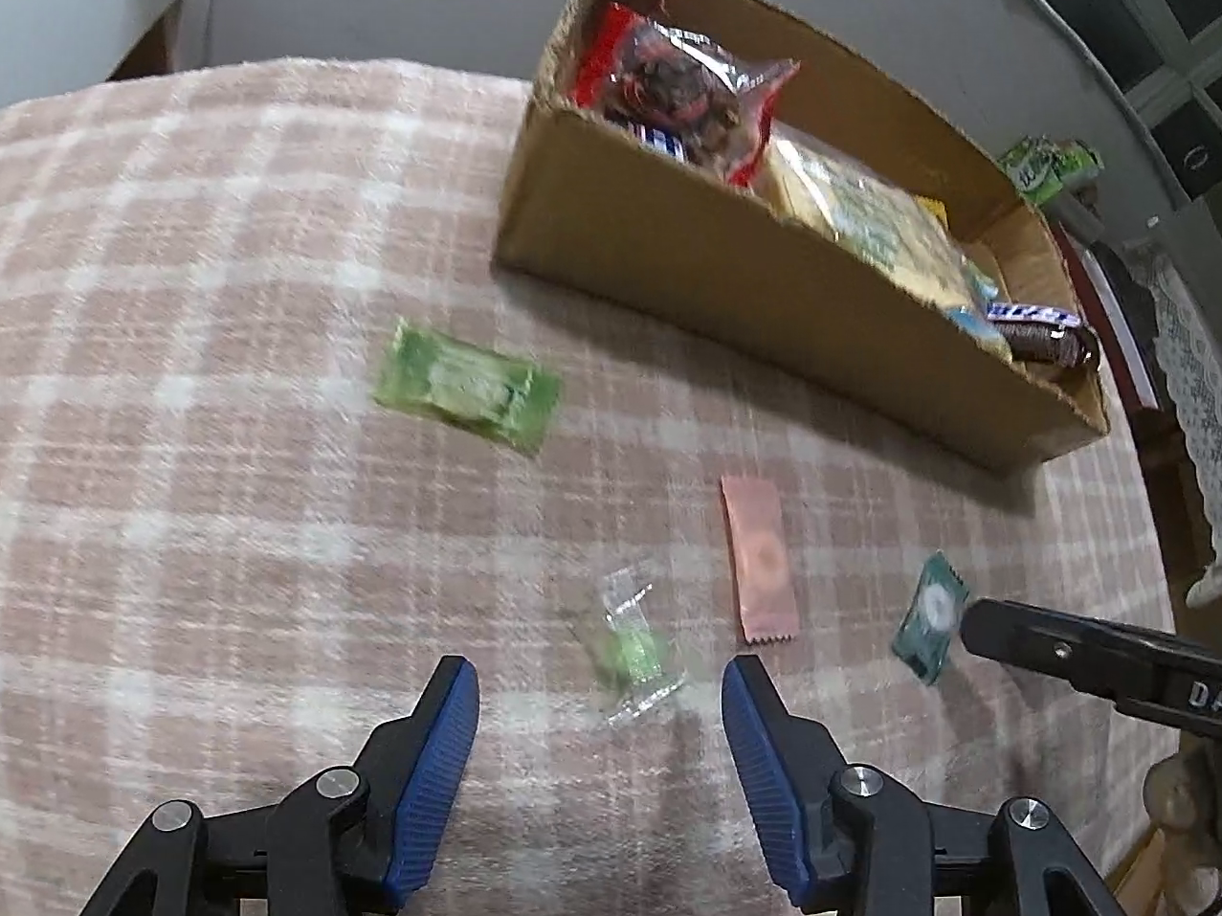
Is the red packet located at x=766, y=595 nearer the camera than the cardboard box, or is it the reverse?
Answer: cardboard box
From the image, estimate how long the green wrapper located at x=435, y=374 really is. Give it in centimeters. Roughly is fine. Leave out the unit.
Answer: 5
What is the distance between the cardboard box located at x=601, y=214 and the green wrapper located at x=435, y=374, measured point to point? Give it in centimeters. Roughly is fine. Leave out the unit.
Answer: 6
